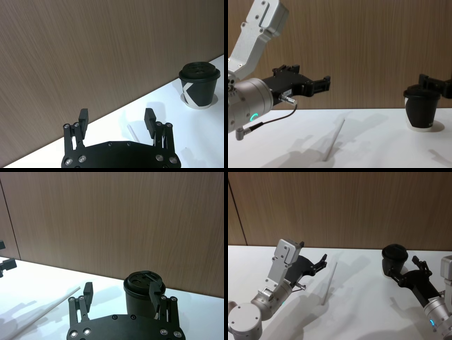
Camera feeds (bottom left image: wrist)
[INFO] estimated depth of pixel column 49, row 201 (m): 0.474
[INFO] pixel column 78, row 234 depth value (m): 0.484
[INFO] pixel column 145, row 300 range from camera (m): 0.263
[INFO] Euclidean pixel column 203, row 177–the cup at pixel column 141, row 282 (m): 0.287
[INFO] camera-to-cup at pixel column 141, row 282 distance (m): 0.284
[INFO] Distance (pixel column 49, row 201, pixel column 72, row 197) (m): 0.096
